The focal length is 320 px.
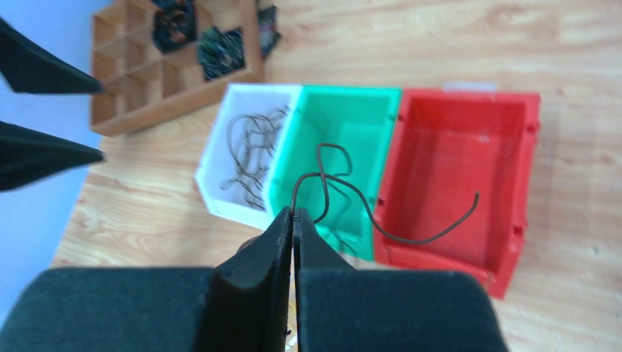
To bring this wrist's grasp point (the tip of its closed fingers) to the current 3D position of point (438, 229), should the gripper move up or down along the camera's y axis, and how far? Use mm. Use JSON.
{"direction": "down", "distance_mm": 40}

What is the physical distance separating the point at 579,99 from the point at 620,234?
5.50 inches

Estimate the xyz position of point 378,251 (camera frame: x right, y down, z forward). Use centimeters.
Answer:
(7.1, 7.8, 31.7)

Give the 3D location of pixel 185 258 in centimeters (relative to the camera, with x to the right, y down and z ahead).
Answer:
(-18.8, 13.0, 48.4)

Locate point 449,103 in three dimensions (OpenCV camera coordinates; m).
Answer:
(0.141, -0.070, 0.312)

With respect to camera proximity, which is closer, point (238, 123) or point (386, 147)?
point (386, 147)

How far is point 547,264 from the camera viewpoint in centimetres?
29.6

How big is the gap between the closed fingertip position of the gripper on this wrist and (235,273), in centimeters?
7.7

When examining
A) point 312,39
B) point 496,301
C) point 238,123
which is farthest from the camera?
point 312,39

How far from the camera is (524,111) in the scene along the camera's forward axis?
0.277 m

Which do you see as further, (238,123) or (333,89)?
(238,123)

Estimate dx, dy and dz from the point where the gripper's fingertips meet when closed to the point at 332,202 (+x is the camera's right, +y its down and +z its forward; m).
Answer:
(0.037, 0.016, 0.258)

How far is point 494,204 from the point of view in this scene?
0.329m

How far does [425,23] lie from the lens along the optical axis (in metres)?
0.431

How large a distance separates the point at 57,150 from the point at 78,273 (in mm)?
293

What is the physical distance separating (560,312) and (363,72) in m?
0.351

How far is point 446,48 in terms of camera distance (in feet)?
1.333

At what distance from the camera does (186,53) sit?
0.550 meters

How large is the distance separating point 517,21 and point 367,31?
0.627ft

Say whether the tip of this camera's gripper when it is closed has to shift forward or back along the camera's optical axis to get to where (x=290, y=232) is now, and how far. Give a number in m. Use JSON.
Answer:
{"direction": "back", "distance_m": 0.037}

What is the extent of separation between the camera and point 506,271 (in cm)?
26.1

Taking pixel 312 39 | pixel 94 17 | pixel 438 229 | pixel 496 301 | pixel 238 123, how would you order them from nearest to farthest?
pixel 496 301 < pixel 438 229 < pixel 238 123 < pixel 312 39 < pixel 94 17

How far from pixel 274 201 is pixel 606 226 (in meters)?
0.320

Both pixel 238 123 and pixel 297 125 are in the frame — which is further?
pixel 238 123

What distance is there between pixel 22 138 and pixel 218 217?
0.274 m

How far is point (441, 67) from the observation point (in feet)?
1.320

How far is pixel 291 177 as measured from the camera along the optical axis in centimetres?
37.5
